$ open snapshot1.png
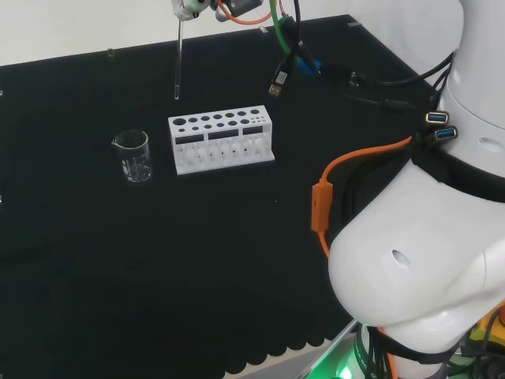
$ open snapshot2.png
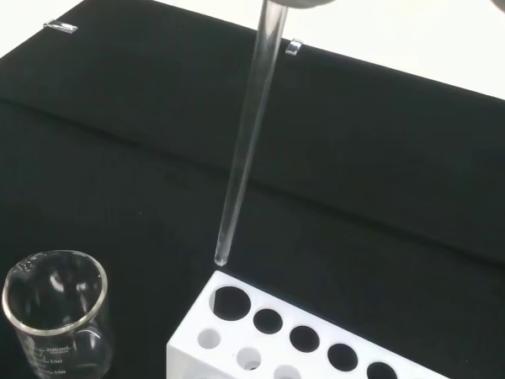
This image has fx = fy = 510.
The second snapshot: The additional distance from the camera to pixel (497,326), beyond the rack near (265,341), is 134 millimeters.
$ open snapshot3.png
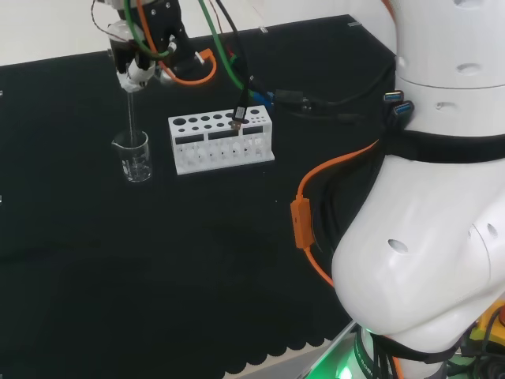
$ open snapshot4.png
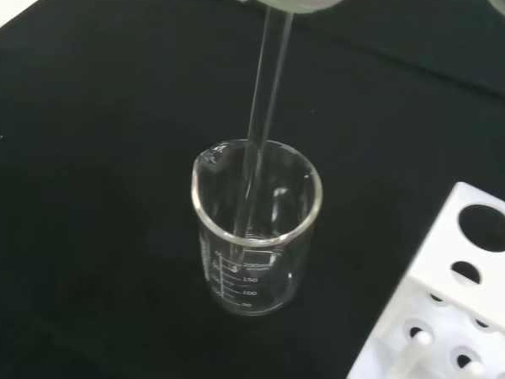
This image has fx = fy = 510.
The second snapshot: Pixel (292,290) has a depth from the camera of 497 millimeters.
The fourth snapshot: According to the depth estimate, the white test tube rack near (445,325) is 325 millimeters from the camera.
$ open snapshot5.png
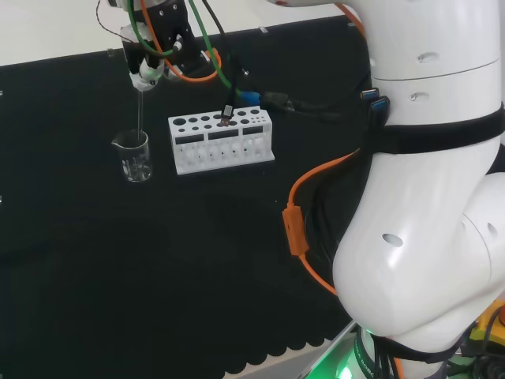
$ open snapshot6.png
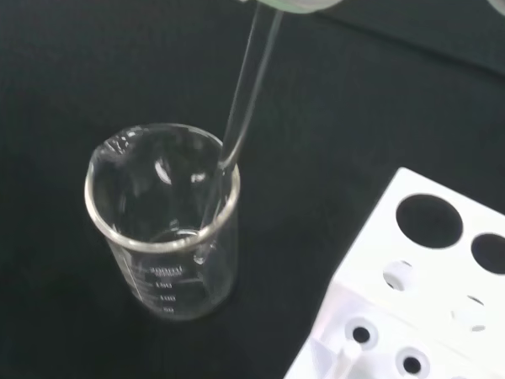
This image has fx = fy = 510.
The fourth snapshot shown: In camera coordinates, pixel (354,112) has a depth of 437 millimeters.
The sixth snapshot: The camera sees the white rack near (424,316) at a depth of 209 millimeters.
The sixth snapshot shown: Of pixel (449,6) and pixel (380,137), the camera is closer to pixel (380,137).
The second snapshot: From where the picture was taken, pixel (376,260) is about 537 millimeters away.
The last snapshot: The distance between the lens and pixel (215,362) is 280 millimeters.
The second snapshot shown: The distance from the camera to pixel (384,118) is 719 millimeters.
